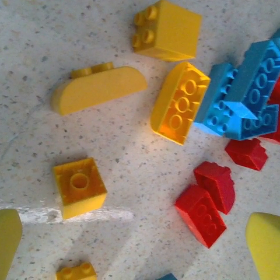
fingertip plane to the yellow square brick located at [79, 186] = 6.5 cm.
